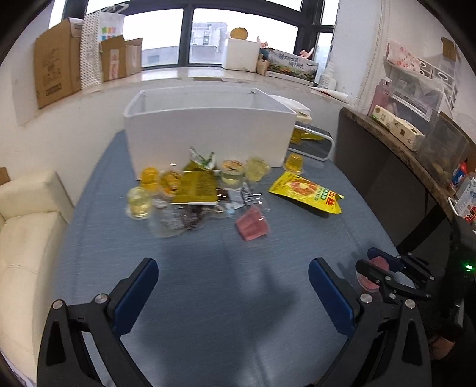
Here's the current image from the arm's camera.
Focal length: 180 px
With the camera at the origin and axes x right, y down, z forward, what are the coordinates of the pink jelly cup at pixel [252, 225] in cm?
(2.2, 2.5, 23.4)
